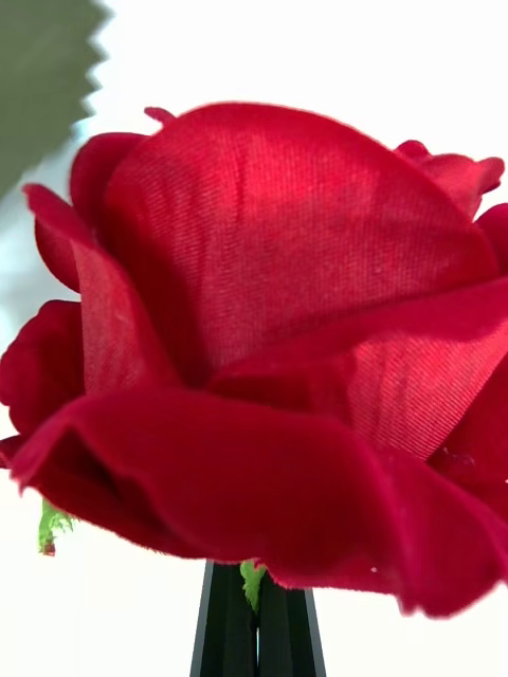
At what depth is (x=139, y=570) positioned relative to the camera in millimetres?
141

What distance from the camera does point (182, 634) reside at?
15.1 cm

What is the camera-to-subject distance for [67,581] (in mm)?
145

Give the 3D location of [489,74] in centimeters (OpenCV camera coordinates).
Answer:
(4.5, -4.9, 7.6)

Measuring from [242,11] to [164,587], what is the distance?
0.164 m

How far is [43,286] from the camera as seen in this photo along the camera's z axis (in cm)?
10.2

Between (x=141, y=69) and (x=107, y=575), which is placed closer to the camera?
(x=141, y=69)

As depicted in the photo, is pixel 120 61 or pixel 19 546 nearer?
pixel 120 61

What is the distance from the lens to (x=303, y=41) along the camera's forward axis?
7.7cm

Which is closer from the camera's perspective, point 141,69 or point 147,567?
point 141,69

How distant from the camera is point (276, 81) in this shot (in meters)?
0.080

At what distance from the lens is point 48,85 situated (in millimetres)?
84

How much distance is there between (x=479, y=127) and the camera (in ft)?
0.264

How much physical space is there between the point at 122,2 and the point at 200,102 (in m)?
0.022

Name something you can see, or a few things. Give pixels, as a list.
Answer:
- red rose (276, 349)

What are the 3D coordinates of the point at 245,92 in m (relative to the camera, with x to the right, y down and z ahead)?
(-0.001, -0.049, 0.082)

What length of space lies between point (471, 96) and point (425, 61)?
0.037ft
